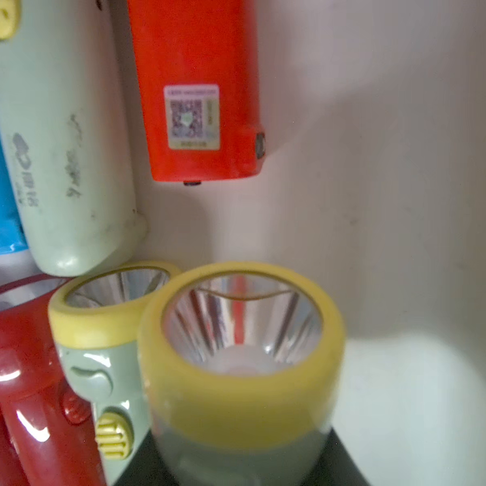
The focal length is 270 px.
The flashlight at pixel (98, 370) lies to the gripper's left.
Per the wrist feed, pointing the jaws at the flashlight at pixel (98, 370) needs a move up.
